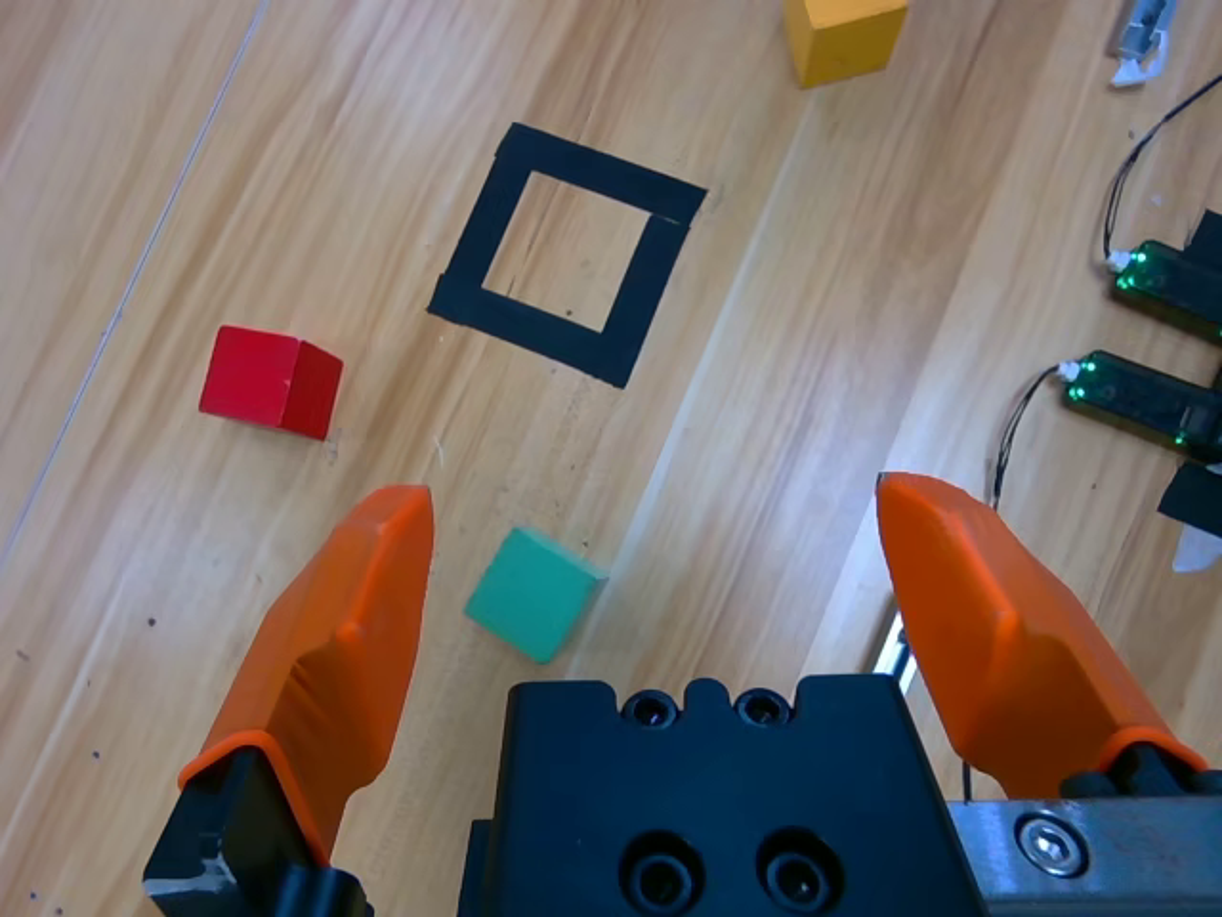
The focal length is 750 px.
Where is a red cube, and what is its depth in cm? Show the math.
Location: (270, 381)
Edges: (261, 425), (282, 336)
Size in pixels = sqrt((282 - 261)^2 + (425 - 336)^2) = 91 px
True size ≈ 3.9 cm
Distance = focal length * true size / size in pixels = 750 * 3.9 / 91 = 32.1 cm
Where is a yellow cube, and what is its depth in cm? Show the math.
Location: (842, 39)
Edges: (791, 43), (894, 43)
Size in pixels = 894 - 791 = 103 px
True size ≈ 4.5 cm
Distance = focal length * true size / size in pixels = 750 * 4.5 / 103 = 32.8 cm
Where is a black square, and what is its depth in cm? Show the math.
Location: (604, 354)
Edges: (526, 348), (605, 155)
Size in pixels = sqrt((605 - 526)^2 + (348 - 155)^2) = 209 px
True size ≈ 10.0 cm
Distance = focal length * true size / size in pixels = 750 * 10.0 / 209 = 35.9 cm
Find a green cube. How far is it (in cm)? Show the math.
Location: (537, 587)
Edges: (503, 639), (564, 549)
Size in pixels = sqrt((564 - 503)^2 + (639 - 549)^2) = 109 px
True size ≈ 4.3 cm
Distance = focal length * true size / size in pixels = 750 * 4.3 / 109 = 29.6 cm
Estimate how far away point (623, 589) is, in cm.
33.3
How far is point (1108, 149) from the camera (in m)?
0.328
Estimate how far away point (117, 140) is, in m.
0.392
